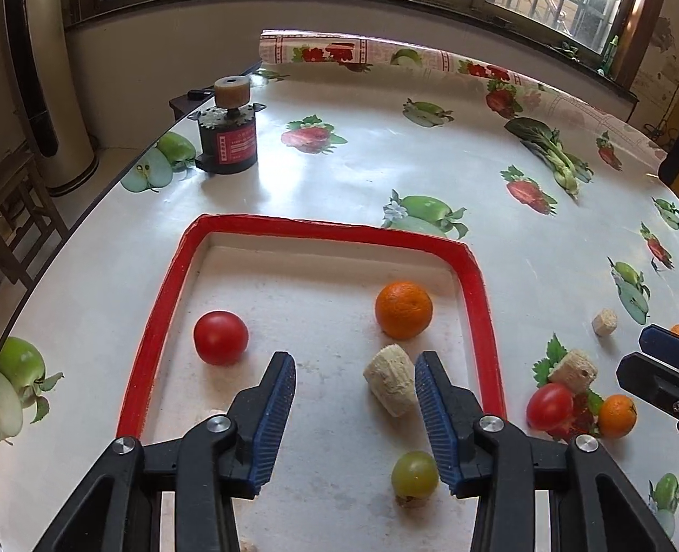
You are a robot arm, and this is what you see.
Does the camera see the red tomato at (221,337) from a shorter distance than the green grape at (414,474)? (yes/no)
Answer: no
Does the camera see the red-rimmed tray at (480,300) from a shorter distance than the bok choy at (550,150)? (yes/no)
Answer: yes
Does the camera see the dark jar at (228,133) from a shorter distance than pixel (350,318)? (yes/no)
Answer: no
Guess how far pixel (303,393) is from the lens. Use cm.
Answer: approximately 18.7 centimeters
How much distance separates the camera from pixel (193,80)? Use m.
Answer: approximately 1.241 meters
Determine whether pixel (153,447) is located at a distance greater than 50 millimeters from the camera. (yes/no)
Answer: yes
